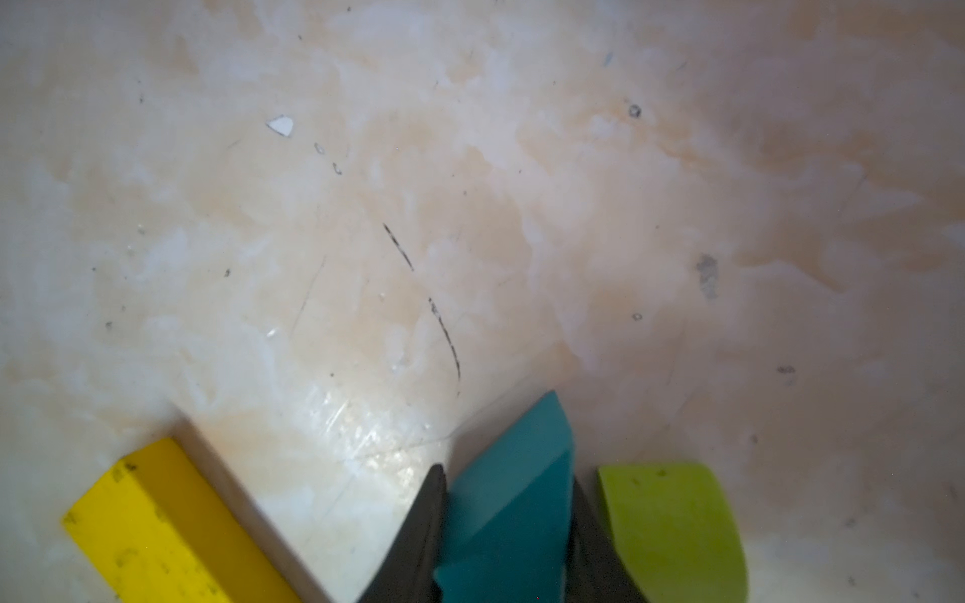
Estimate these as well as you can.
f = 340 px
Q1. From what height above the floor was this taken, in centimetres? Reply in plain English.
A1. The camera is at 9.7 centimeters.

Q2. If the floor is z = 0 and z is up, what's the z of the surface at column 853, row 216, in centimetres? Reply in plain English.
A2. It's 0.0 centimeters up.

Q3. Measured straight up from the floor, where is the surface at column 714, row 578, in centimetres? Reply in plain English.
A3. It's 1.8 centimeters up.

